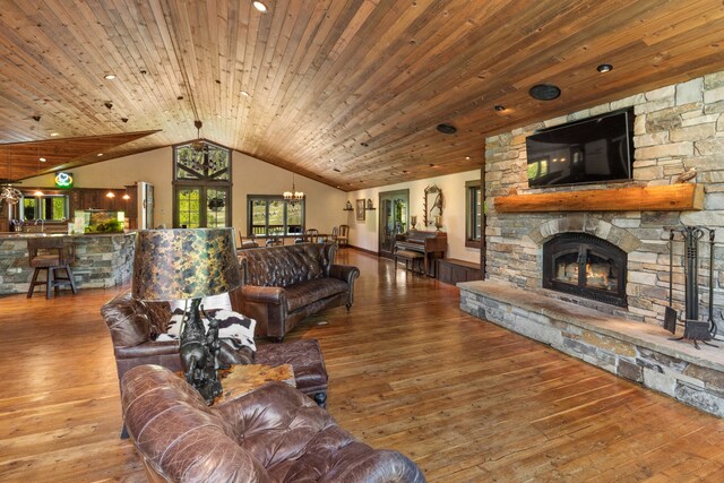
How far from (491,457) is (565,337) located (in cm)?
208

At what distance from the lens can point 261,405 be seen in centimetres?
164

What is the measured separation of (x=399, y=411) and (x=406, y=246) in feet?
21.0

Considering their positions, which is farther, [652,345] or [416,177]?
[416,177]

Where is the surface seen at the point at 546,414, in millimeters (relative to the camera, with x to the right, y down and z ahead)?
(1298, 1214, 2594)

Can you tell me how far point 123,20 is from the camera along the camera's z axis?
4043 millimetres

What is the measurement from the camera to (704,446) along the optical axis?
7.39 ft

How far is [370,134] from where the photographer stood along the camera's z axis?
6.70 metres

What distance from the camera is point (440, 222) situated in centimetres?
872

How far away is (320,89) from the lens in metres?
5.34

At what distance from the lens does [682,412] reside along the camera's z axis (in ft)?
8.66

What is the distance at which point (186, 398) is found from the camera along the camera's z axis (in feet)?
3.76

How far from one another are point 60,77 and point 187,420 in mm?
6138

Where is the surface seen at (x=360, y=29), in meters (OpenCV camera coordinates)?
(-0.02, -2.04, 3.56)

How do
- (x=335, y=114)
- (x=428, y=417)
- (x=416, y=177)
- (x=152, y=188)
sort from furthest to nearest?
1. (x=152, y=188)
2. (x=416, y=177)
3. (x=335, y=114)
4. (x=428, y=417)

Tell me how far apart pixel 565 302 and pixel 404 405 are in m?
2.53

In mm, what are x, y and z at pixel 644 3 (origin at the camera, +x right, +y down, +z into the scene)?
(1903, -1602, 2492)

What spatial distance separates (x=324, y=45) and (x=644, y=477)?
443 cm

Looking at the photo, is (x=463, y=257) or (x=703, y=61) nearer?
(x=703, y=61)

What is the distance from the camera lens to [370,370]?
11.0 feet

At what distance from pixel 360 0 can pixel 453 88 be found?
5.29 ft

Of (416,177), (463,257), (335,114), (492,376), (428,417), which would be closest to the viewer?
(428,417)

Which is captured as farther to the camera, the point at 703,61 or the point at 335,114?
the point at 335,114
